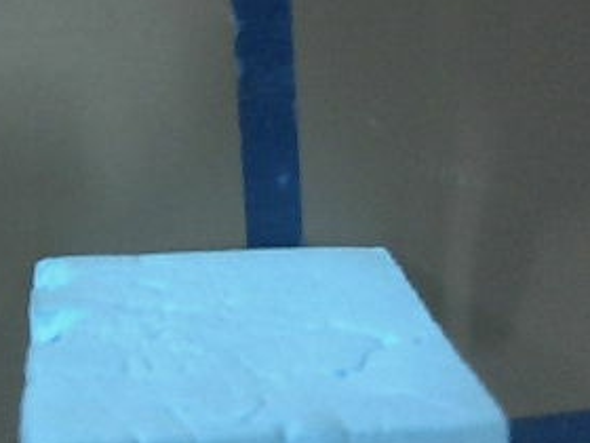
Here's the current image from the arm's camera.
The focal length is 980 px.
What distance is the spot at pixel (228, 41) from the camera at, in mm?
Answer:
Around 159 millimeters.
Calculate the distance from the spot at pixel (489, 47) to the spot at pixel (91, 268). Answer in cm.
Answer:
They're about 7.6 centimeters apart.
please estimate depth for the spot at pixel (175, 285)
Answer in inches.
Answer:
Depth: 6.0 inches.
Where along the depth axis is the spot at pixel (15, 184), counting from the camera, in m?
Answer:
That's 0.160 meters.
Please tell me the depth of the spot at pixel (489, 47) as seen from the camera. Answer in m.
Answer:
0.169 meters.
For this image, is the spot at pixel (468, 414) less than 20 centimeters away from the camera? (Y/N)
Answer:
Y.
